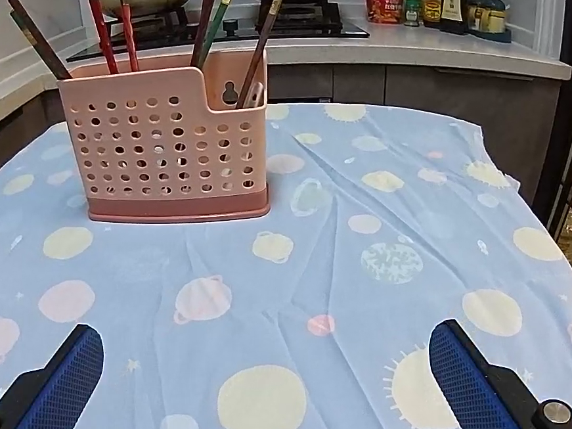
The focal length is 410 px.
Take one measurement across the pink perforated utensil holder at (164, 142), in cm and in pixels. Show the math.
True size ~ 15.8 cm
Edge pixels: (161, 56), (170, 222)
Size in pixels = sqrt((170 - 161)**2 + (222 - 56)**2) = 166 px
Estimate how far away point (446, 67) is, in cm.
81.8
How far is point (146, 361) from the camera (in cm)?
24.4
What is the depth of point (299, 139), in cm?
52.0
